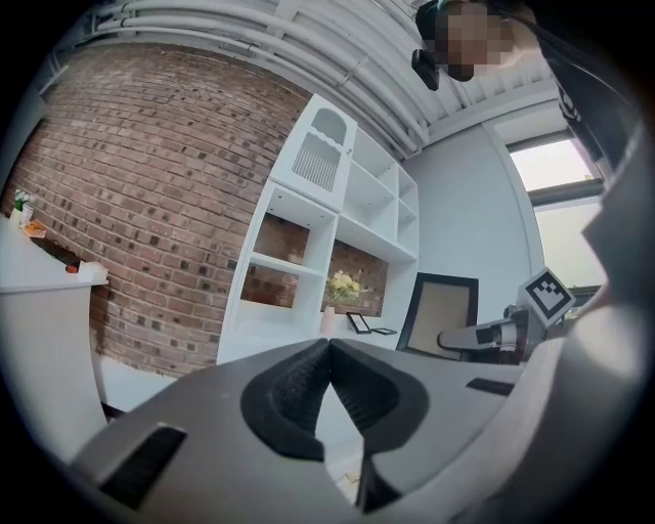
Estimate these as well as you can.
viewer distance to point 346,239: 86.2 cm
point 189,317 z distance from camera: 51.0 cm
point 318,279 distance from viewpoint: 55.2 cm
